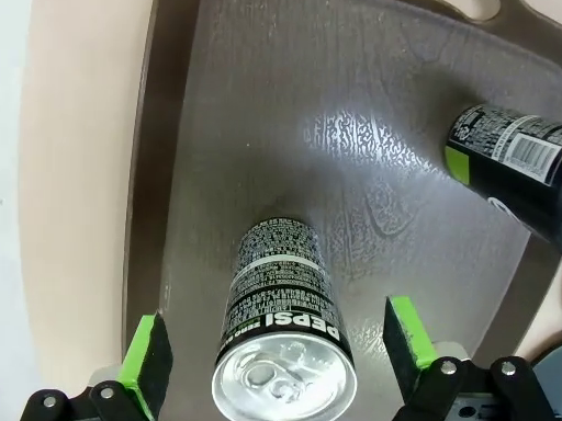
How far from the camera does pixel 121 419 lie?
0.303 ft

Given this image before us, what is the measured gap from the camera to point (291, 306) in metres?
0.141

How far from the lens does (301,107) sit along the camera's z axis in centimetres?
21.6

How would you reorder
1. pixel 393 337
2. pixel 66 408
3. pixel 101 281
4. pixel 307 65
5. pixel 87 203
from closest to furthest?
pixel 66 408
pixel 393 337
pixel 307 65
pixel 87 203
pixel 101 281

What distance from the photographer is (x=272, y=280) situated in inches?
6.29

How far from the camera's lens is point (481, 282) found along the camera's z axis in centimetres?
26.2

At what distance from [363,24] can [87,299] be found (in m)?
0.259

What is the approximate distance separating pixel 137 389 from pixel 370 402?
0.251 meters

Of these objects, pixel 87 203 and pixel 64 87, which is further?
pixel 87 203

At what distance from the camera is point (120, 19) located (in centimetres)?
19.6

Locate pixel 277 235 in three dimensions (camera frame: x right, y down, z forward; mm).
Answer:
(-2, 13, 205)

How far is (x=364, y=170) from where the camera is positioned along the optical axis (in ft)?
0.754

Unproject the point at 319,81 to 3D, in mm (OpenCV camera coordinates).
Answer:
(22, -71, 211)

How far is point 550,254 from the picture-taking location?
24.0 centimetres

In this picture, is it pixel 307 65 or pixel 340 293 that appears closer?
pixel 307 65

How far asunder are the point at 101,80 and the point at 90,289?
147 mm

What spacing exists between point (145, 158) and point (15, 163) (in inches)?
4.18
